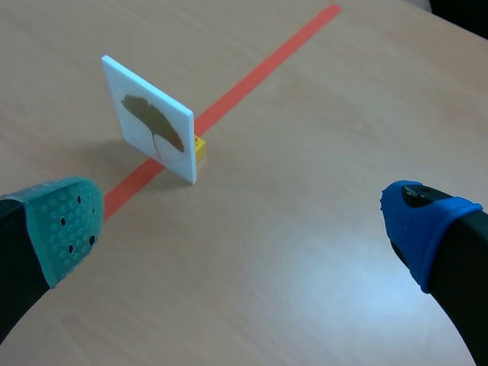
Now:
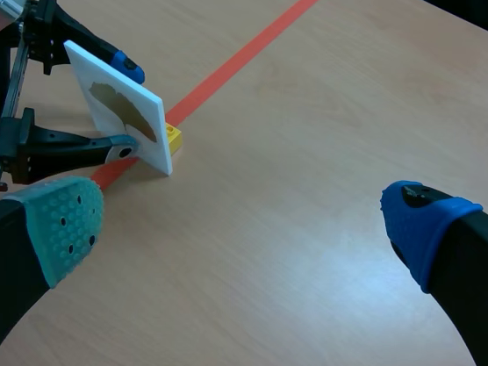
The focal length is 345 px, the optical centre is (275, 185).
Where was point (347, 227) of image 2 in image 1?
[361, 237]
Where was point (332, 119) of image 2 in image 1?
[348, 132]
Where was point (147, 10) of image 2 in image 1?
[173, 26]
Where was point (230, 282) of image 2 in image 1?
[248, 286]
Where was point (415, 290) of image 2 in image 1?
[427, 300]
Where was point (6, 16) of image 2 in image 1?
moved
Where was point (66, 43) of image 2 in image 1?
[103, 58]
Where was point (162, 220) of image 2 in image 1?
[185, 226]
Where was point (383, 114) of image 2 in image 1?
[398, 128]
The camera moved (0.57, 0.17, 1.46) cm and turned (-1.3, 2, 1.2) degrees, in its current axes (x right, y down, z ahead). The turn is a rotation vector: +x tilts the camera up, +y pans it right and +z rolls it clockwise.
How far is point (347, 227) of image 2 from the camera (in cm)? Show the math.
Same point in image 1: (361, 237)
Lens distortion: small
Corrected for the turn = (361, 237) rotated by (1.3, -2, -1.2) degrees = (349, 227)
Shift in x = 349 - 347 = 2 px, too small to triangulate
Depth by eye: about 31.8 cm
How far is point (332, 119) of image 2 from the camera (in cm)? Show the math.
Same point in image 1: (348, 132)
Lens distortion: small
Corrected for the turn = (348, 132) rotated by (1.3, -2, -1.2) degrees = (335, 123)
Shift in y = 123 - 119 = 4 px, too small to triangulate
Depth by eye: about 38.1 cm
